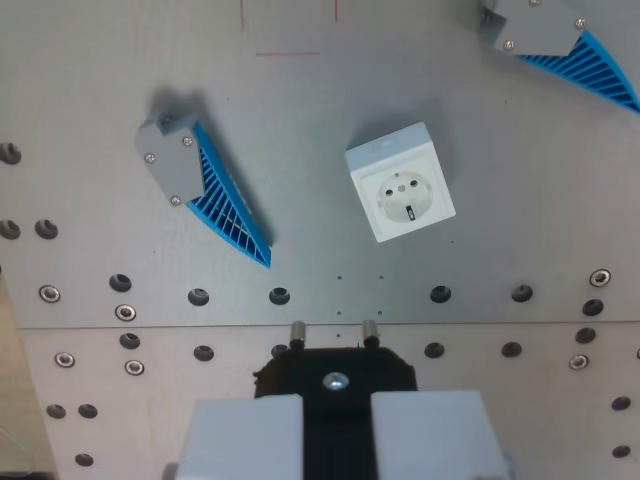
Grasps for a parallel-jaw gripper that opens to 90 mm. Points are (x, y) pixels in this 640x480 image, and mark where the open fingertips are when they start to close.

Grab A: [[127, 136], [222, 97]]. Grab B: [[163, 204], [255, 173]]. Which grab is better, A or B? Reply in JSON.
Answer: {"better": "B", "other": "off_balance"}

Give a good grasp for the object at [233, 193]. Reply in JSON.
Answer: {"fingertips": [[164, 206], [251, 161]]}

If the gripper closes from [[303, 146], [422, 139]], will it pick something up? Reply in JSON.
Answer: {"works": false, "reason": "finger_hits_object"}

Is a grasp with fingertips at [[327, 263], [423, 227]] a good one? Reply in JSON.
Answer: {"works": false, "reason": "slips"}

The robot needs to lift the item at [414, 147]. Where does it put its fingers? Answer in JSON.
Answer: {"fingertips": [[347, 198], [452, 160]]}

